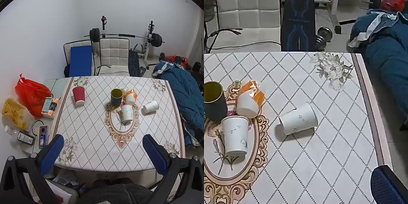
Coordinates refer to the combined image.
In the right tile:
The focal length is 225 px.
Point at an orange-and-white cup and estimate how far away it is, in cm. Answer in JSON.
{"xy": [251, 99], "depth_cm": 61.5}
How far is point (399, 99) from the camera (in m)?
1.282
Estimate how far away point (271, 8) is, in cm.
133.0
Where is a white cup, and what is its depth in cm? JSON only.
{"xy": [236, 134], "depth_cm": 55.4}
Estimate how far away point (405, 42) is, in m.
1.472
